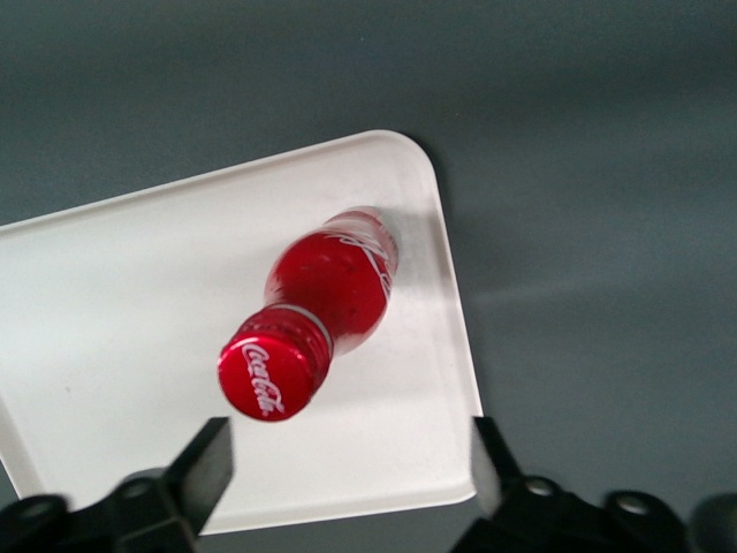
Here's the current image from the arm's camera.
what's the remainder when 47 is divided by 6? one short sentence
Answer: The remainder is 5, since 6 times 7 is 42.
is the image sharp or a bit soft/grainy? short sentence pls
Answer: It's a bit soft and grainy, though the main shapes are still clear.
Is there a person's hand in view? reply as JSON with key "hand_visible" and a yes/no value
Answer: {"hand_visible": "no"}
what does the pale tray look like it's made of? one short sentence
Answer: It looks like smooth molded plastic.
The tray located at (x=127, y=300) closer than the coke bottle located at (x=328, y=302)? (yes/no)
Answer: No.
